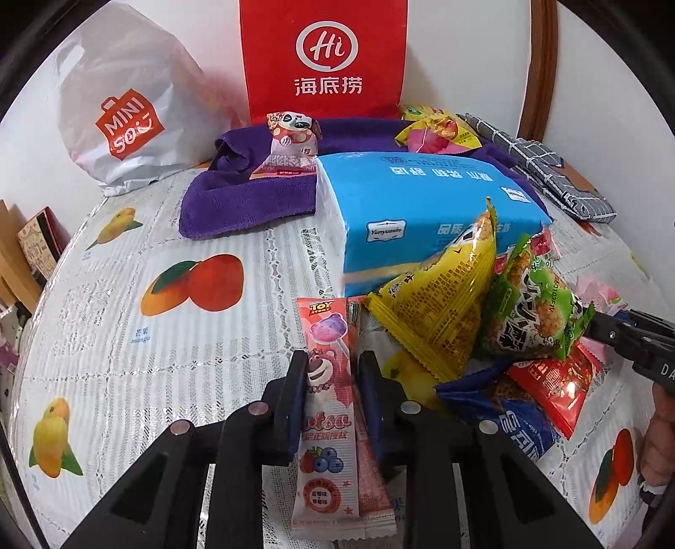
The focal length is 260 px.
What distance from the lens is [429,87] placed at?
383mm

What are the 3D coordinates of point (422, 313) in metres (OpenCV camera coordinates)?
(0.043, 0.009, 0.120)

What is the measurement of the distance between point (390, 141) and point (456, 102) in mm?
291

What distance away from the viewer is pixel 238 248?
0.182 m

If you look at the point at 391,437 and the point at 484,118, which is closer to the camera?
the point at 391,437

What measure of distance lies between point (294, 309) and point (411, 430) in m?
0.098

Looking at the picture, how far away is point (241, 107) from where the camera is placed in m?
0.345

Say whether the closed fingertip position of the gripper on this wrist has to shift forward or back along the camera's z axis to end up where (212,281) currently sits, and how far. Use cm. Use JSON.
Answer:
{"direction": "forward", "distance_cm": 3.1}

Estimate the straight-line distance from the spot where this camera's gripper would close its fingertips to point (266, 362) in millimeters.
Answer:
34

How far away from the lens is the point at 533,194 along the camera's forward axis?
0.712 feet

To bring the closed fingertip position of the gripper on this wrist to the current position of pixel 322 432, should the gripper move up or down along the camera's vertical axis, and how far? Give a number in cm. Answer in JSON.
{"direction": "down", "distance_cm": 1.8}

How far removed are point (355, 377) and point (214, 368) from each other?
75 millimetres

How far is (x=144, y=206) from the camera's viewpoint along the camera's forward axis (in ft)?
0.776

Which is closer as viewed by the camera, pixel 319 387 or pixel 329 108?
pixel 319 387

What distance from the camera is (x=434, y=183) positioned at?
13.0 centimetres

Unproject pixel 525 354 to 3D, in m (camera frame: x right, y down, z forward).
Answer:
(0.095, 0.030, 0.100)

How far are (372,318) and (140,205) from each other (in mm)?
302

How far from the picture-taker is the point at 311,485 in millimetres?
75

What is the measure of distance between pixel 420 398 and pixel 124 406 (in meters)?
0.163

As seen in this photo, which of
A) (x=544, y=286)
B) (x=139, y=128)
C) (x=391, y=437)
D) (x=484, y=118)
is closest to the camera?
(x=391, y=437)

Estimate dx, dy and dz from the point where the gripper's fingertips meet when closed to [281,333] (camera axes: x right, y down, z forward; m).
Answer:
(-0.028, -0.013, 0.008)

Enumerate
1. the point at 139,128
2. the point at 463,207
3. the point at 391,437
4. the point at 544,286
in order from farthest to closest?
the point at 139,128, the point at 463,207, the point at 544,286, the point at 391,437

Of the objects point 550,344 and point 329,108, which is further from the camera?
point 329,108

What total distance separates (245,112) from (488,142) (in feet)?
1.267

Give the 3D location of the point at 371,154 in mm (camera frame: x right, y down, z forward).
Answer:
(25, -91, 150)

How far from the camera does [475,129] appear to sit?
361 millimetres

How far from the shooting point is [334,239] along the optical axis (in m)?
0.135
